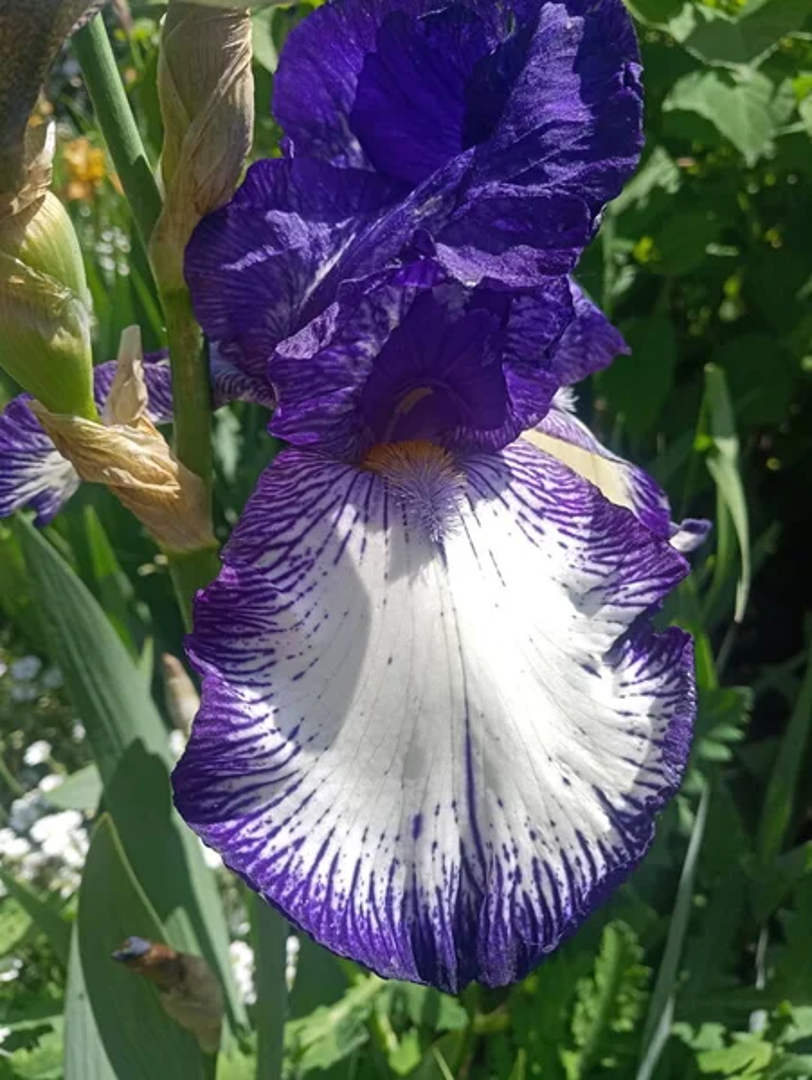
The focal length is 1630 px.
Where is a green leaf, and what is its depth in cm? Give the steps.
Pixel: (128, 760)
Edges: (20, 519), (236, 1019)
Apparent span = √((236 − 20)² + (1019 − 519)²) = 545 px
Actual span ≈ 11.2 cm
Distance = focal length × actual span ÷ apparent span = 1630 × 11.2 ÷ 545 = 33.5 cm
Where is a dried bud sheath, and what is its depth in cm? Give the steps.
Pixel: (134, 458)
Edges: (105, 411), (193, 549)
Apparent span = √((193 − 105)² + (549 − 411)²) = 164 px
Actual span ≈ 2.5 cm
Distance = focal length × actual span ÷ apparent span = 1630 × 2.5 ÷ 164 = 24.8 cm
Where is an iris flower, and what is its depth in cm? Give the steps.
Pixel: (434, 645)
Edges: (434, 267), (440, 985)
Apparent span = √((440 − 434)² + (985 − 267)²) = 718 px
Actual span ≈ 10.7 cm
Distance = focal length × actual span ÷ apparent span = 1630 × 10.7 ÷ 718 = 24.3 cm
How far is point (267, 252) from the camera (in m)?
0.248
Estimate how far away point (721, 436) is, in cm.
40.8
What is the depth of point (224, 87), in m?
0.228
